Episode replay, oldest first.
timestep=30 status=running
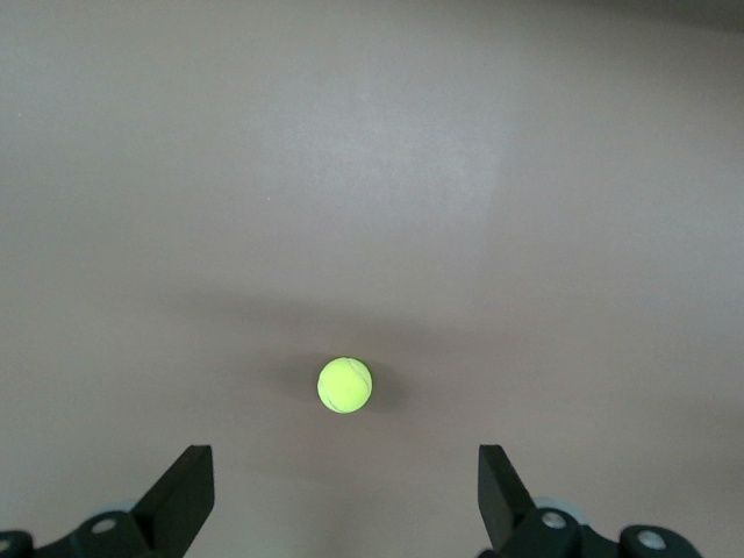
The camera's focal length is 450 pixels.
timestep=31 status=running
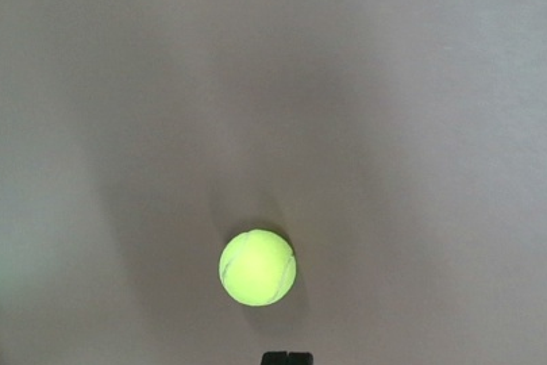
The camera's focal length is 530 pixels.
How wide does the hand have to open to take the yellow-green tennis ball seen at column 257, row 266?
I'd estimate 61 millimeters.
